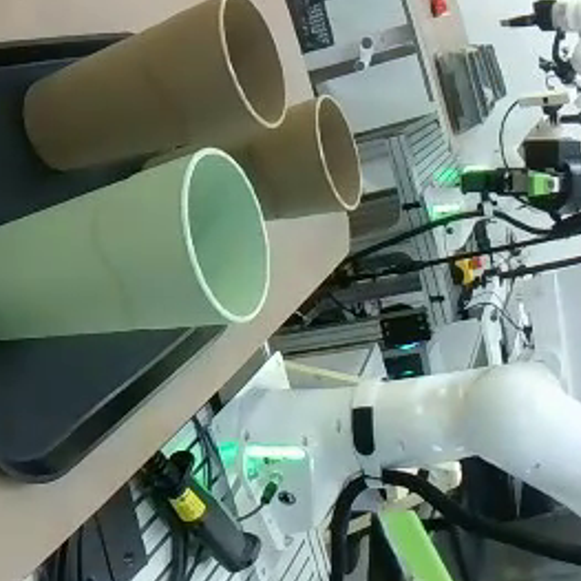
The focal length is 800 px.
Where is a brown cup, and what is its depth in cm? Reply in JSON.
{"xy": [193, 82], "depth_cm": 44.5}
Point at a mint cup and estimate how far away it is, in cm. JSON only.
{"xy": [164, 248], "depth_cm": 35.9}
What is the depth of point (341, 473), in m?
0.94
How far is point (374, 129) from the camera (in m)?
3.00
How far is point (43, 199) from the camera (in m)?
0.52
